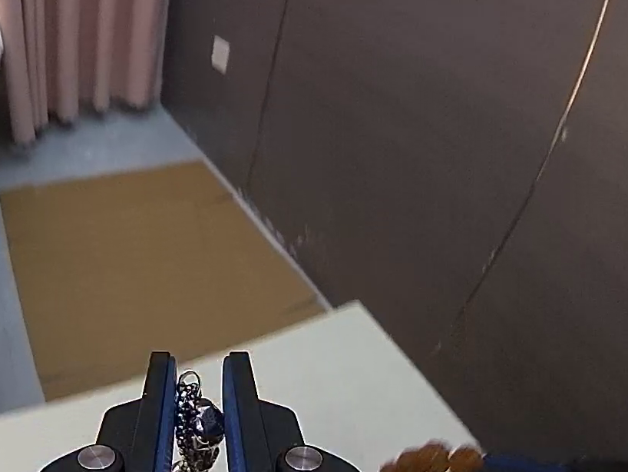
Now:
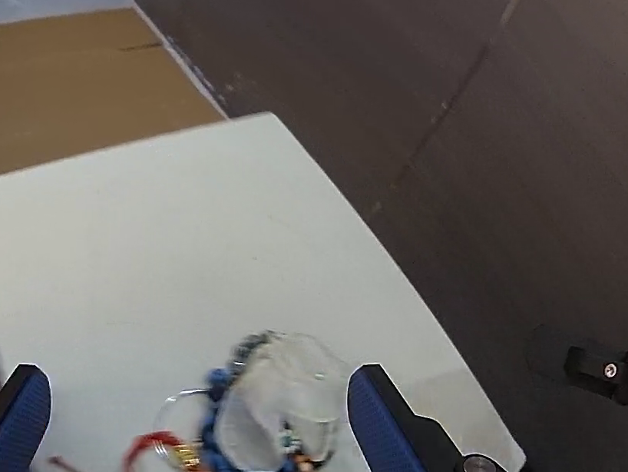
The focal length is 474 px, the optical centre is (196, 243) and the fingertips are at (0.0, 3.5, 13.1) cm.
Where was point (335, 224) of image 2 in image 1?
[413, 397]
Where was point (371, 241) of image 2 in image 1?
[441, 408]
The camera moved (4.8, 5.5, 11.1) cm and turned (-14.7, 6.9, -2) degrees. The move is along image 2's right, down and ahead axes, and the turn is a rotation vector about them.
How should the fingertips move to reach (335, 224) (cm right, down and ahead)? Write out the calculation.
Match in image 1: (413, 397)
Lens distortion: too large to triangulate
Depth by eye ≈ 34.9 cm
Right of the camera ≈ 10.6 cm
Down from the camera ≈ -1.5 cm
From the fingertips = (right, down, depth) − fingertips = (10.6, -1.5, 34.9) − (0.0, 3.5, 13.1) = (10.6, -5.0, 21.8) cm
Would closing now pinch that exact spot? no
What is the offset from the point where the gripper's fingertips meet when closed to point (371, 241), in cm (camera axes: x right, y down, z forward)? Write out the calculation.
Match in image 1: (441, 408)
Lens distortion: too large to triangulate
Depth by eye ≈ 34.6 cm
Right of the camera ≈ 13.4 cm
Down from the camera ≈ -0.2 cm
From the fingertips = (right, down, depth) − fingertips = (13.4, -0.2, 34.6) − (0.0, 3.5, 13.1) = (13.4, -3.7, 21.5) cm
Would closing now pinch that exact spot? no
